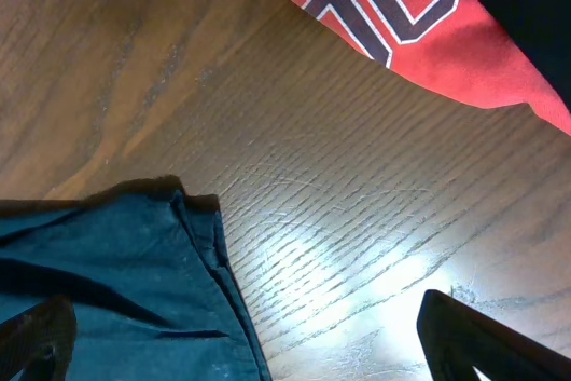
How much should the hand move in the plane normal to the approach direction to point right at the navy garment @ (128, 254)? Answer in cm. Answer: left 7.5 centimeters and down 5.8 centimeters
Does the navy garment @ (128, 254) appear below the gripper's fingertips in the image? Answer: no
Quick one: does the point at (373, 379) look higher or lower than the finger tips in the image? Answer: lower
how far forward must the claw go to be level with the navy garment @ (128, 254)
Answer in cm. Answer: roughly 11.6 centimeters
